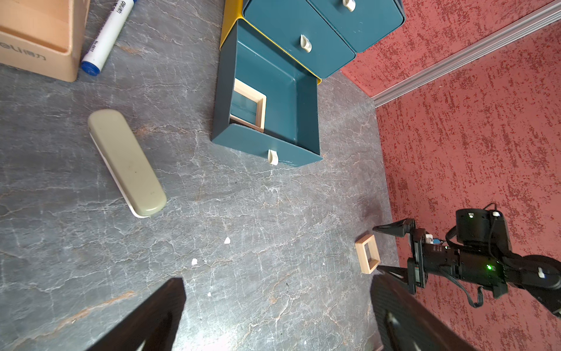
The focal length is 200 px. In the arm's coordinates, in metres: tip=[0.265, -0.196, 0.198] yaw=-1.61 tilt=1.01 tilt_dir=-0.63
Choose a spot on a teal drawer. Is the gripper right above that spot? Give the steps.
Teal drawer: pixel (287, 18)
Spot straight below the gripper: (172, 260)
Offset right in the picture ≈ 0.075 m
Offset up in the picture ≈ 0.302 m
Picture right, in the arm's axes = (cos(yaw), sin(yaw)) = (cos(-1.61), sin(-1.61)) = (-0.039, -0.999)
Picture up, in the arm's axes = (-sin(yaw), cos(yaw)) = (0.999, -0.039)
Move = offset right × picture right + offset up × picture up = 0.075 × (-0.039, -0.999) + 0.302 × (0.999, -0.039) = (0.299, -0.087) m
New position = tip + move = (0.265, -0.196) + (0.299, -0.087) = (0.564, -0.283) m
Distance to move = √(0.299² + (-0.087)²) = 0.311 m
Lined up (within 0.02 m)? 0.311 ≥ 0.02, so no
